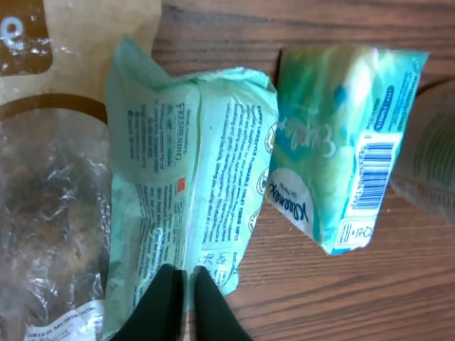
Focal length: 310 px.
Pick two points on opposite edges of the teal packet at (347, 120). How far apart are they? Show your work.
True size ≈ 7.5 cm
Edges: (333, 252), (355, 46)
Size in pixels = √((355 − 333)² + (252 − 46)²) = 207 px
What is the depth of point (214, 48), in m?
0.138
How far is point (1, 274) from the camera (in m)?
0.127
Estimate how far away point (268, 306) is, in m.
0.198
